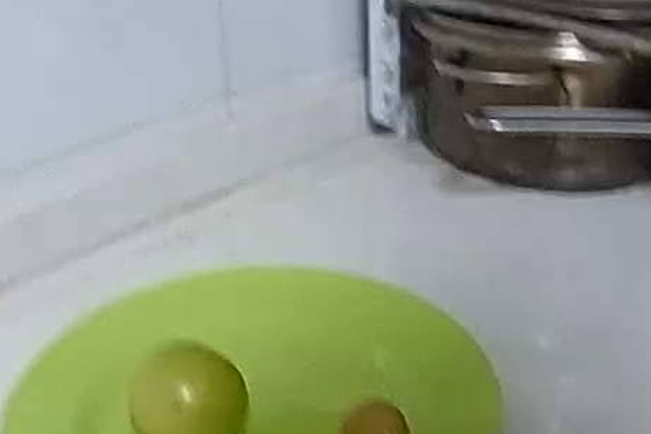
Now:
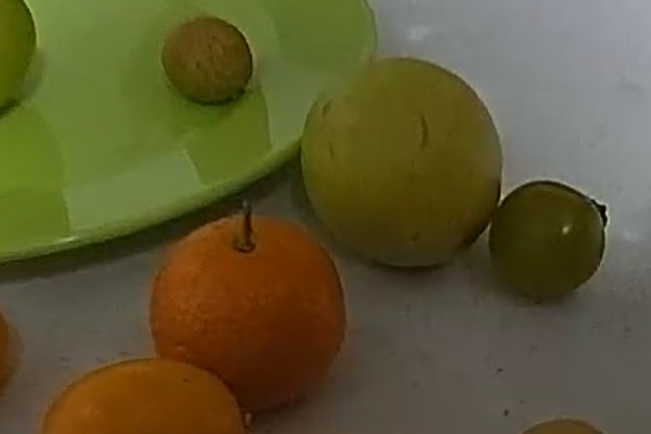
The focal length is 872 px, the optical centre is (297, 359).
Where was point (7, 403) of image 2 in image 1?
out of view
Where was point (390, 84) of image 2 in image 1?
out of view
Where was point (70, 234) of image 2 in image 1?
out of view
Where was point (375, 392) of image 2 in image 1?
out of view
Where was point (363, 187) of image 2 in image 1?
out of view
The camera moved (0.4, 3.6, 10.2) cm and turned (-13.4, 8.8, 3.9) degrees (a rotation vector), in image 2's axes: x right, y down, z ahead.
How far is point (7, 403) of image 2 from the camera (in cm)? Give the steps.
In image 1: out of view, so can't triangulate
Estimated depth ≈ 18.8 cm
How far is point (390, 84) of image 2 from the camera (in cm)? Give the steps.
In image 1: out of view, so can't triangulate
Estimated depth ≈ 19.2 cm
